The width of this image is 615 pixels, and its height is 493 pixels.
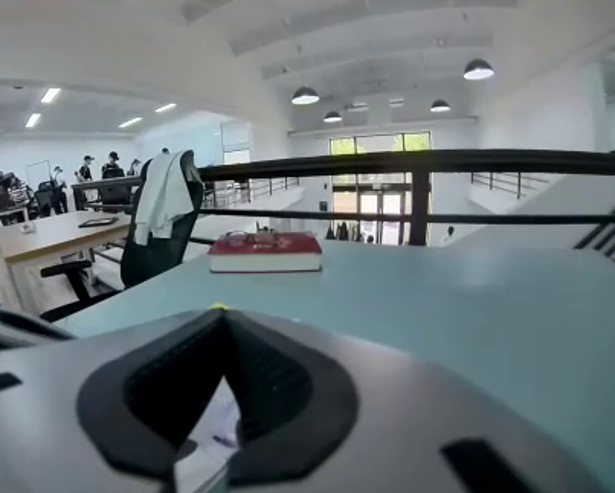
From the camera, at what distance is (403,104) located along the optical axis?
5.512 m

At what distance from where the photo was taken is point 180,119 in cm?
443.5

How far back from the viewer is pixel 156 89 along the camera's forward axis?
2.300 metres

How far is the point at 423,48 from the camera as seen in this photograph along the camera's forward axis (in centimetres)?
376.5

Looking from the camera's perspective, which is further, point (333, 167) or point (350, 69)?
point (350, 69)

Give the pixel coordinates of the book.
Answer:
[203,438]

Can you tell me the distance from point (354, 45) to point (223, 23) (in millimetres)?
2809

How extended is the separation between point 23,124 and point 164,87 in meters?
3.692

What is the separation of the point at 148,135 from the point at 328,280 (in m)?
6.198

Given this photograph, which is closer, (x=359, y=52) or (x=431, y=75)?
(x=359, y=52)

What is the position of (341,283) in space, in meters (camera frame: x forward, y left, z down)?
(0.506, -0.071, 0.076)

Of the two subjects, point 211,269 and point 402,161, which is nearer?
point 211,269

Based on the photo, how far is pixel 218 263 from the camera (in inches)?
20.88

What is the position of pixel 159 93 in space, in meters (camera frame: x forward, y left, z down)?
(2.356, 2.025, -2.178)

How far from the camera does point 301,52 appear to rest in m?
3.966

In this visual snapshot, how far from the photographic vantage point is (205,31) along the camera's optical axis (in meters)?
2.720

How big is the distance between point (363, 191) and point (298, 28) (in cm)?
484.7

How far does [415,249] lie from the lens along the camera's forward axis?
671 mm
